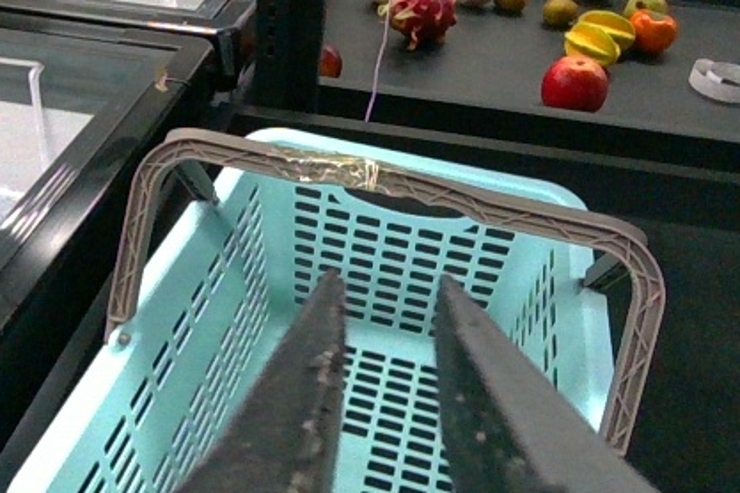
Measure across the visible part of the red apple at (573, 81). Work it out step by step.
True size ≈ 9.3 cm
Opposite edges: (544, 78), (607, 86)
Size in pixels = √((607 − 544)² + (86 − 78)²) = 64 px
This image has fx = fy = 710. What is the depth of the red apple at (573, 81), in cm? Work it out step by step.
Distance from the camera = focal length × true size / size in pixels = 710 × 9.3 / 64 = 103.2 cm
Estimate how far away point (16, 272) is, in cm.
50.4
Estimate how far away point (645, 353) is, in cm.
37.1
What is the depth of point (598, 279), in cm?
46.3
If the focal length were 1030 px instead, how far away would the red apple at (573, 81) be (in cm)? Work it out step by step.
Distance from the camera = focal length × true size / size in pixels = 1030 × 9.3 / 64 = 149.7 cm
